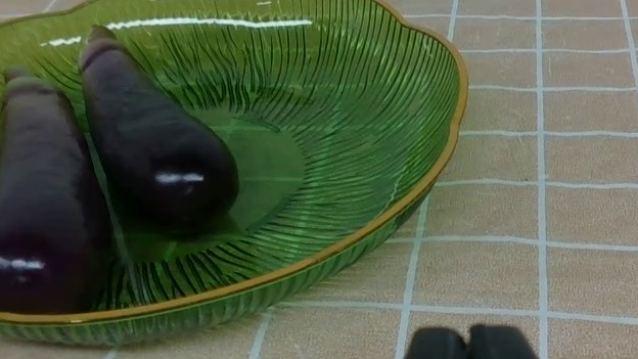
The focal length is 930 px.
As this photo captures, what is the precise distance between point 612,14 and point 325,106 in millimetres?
176

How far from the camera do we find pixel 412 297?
1.095ft

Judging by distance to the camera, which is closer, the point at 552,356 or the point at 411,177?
the point at 552,356

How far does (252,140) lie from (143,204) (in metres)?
0.088

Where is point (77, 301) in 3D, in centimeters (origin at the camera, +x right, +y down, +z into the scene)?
(-7.9, 4.0, 32.2)

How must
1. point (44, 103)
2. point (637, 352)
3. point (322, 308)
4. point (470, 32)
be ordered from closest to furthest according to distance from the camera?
1. point (637, 352)
2. point (322, 308)
3. point (44, 103)
4. point (470, 32)

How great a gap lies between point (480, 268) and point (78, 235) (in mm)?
141

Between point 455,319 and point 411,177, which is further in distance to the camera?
point 411,177

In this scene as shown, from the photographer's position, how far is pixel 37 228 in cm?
32.2

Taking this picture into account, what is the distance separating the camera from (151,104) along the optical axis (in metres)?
0.388

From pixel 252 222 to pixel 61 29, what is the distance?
0.162 m

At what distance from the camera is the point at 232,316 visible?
0.319 meters

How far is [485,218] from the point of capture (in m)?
0.364

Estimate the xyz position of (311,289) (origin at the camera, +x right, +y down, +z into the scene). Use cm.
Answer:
(-0.3, 4.0, 34.4)

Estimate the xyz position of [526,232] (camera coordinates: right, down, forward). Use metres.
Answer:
(0.080, 0.021, 0.354)

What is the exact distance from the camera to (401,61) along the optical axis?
42.8 cm

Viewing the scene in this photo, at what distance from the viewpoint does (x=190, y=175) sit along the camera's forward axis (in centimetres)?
34.8

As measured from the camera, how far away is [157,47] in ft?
1.554

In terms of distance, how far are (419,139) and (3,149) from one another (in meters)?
0.162

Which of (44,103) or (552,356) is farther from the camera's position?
(44,103)

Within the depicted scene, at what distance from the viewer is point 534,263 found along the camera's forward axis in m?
0.339

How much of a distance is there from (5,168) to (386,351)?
157 mm

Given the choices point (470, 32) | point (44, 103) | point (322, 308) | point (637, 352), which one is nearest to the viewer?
point (637, 352)
